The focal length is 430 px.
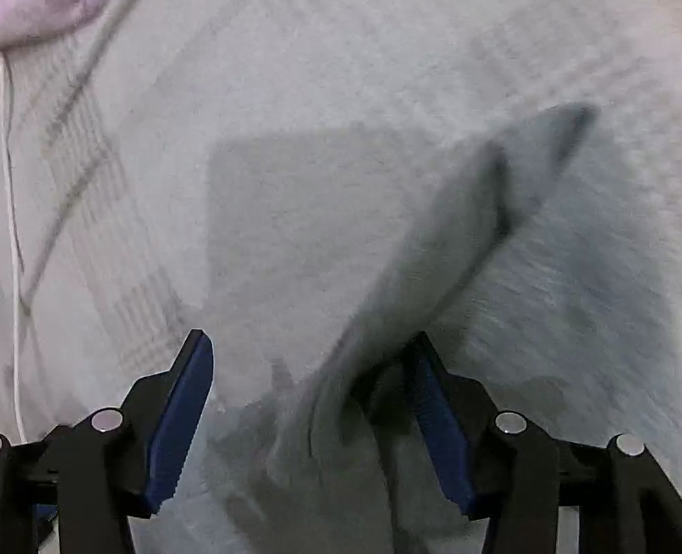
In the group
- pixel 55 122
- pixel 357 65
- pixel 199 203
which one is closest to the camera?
pixel 357 65

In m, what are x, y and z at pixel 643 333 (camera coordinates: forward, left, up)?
(0.122, -0.107, -0.023)

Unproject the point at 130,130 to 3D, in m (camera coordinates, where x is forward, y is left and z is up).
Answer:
(0.200, 0.114, 0.078)

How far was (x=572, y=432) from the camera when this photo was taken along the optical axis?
0.137 metres

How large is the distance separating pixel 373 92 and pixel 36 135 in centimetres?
26.0

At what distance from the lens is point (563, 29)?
0.114 metres

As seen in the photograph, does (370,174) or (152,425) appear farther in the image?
(370,174)

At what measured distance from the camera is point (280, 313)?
0.179m

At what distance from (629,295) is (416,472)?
0.343 feet

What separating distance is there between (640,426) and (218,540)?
9.25 inches

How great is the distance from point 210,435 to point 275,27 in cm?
20.3

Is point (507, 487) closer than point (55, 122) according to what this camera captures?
Yes

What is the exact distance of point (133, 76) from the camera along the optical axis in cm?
19.5

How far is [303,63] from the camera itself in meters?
0.156

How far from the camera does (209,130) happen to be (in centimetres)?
17.9

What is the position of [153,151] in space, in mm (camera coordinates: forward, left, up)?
(195, 95, 63)

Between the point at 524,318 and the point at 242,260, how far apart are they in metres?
0.118

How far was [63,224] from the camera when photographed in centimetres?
23.8

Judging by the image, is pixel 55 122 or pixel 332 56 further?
pixel 55 122

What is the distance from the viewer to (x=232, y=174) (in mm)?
178

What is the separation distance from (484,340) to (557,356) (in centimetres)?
2.9

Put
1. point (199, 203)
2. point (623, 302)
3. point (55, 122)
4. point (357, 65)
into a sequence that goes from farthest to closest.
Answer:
point (55, 122), point (199, 203), point (357, 65), point (623, 302)

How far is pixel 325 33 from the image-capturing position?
0.490ft
